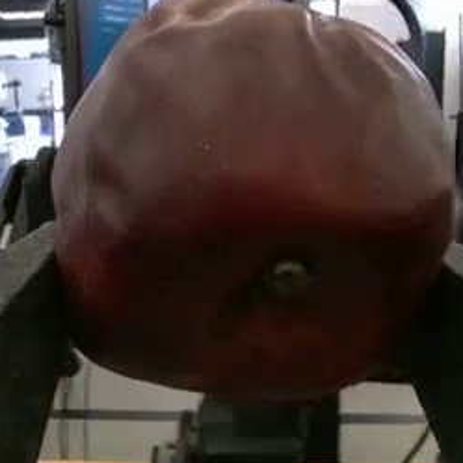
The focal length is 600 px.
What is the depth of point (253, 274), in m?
0.077
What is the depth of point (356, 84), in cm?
8.0
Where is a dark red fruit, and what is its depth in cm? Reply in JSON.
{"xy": [253, 168], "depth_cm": 7.3}
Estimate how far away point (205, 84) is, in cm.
7.8
